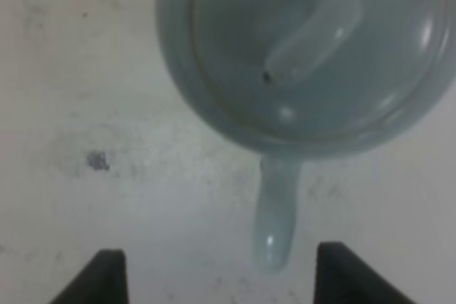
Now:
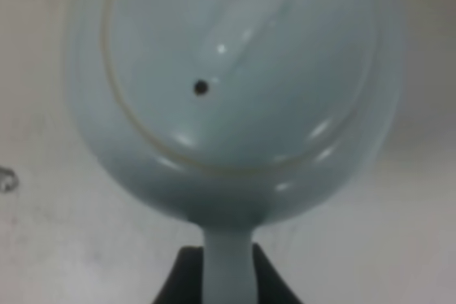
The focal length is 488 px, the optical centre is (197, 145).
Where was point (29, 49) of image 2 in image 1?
out of view
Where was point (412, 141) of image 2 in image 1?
out of view
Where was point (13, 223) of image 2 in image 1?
[83, 19]
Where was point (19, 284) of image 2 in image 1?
[102, 81]
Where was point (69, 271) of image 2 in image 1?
[146, 59]
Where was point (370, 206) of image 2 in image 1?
out of view
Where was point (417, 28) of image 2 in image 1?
out of view
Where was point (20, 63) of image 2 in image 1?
out of view
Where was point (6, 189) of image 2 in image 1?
out of view
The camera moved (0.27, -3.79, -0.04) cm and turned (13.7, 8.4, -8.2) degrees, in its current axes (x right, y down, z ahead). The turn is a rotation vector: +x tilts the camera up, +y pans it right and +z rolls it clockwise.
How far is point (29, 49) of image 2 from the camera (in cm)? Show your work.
In image 1: out of view, so can't triangulate
Depth ≈ 16.5 cm
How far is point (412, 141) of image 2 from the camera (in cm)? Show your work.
In image 1: out of view, so can't triangulate
Depth ≈ 16.1 cm
